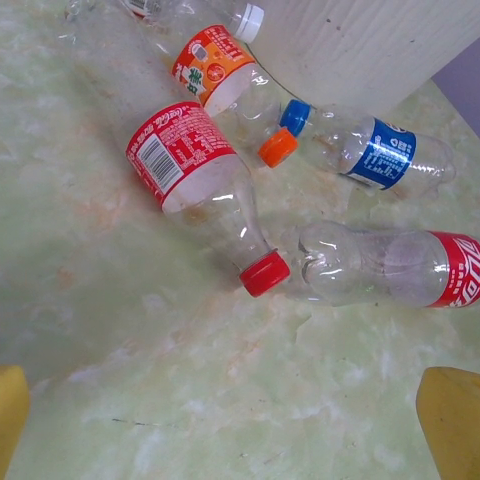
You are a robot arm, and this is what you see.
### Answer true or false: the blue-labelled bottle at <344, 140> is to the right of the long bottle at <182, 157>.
true

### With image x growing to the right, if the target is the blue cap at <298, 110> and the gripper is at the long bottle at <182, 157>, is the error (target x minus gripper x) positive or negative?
positive

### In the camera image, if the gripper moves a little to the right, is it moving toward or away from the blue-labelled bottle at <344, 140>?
toward

